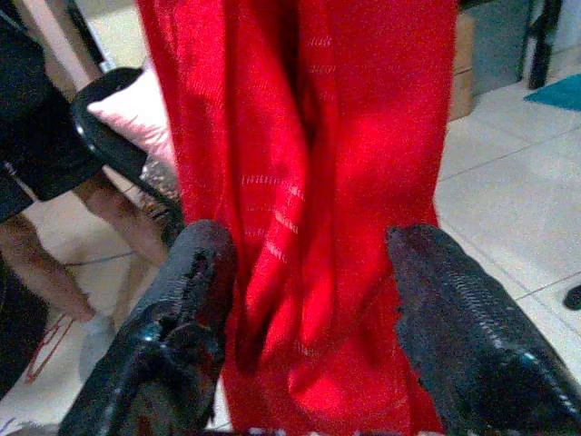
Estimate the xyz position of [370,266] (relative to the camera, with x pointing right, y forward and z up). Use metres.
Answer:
(0.022, 0.099, -0.014)

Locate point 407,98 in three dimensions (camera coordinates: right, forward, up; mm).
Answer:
(31, 95, 30)

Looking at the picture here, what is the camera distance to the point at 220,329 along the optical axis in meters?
0.071

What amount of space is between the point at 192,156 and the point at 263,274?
0.036m

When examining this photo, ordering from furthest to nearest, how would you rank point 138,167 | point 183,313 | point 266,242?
point 138,167 > point 266,242 > point 183,313

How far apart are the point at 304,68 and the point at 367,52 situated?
16 mm

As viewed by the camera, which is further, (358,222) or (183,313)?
(358,222)

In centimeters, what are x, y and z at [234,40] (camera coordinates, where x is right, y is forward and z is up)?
(-1.2, 8.0, 3.8)

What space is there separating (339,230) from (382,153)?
23mm

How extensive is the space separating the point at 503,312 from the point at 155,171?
0.840m

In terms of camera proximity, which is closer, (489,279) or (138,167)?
(489,279)

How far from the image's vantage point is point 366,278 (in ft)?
0.323

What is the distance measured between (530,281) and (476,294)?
1.017 meters

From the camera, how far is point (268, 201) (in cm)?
9.1

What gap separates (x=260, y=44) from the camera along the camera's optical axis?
82 mm

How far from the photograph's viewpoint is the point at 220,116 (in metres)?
0.086

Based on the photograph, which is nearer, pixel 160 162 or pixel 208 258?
pixel 208 258

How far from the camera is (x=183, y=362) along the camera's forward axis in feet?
0.205

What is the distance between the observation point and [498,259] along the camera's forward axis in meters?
0.930

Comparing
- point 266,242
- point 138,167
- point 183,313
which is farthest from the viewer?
point 138,167

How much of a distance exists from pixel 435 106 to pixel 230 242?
0.209ft

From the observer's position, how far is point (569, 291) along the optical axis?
0.869 metres

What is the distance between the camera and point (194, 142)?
9.3 cm
